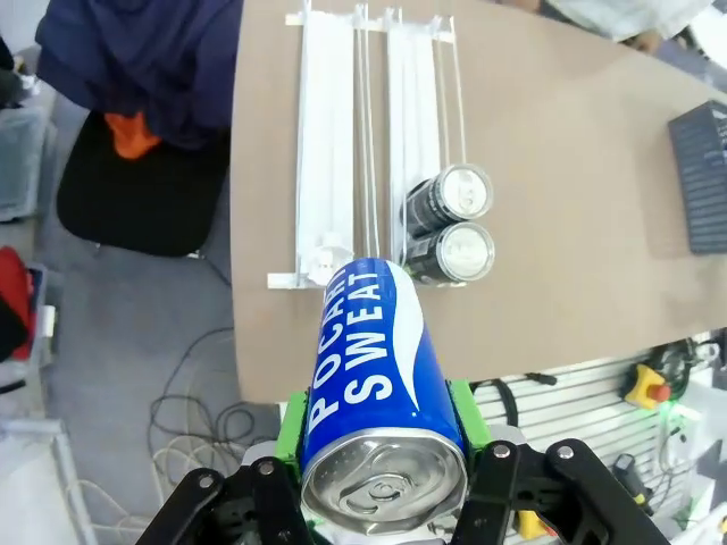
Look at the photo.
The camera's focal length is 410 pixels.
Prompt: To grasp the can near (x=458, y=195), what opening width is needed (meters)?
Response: 0.047 meters

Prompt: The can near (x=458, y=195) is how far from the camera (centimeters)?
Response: That's 36.8 centimeters.

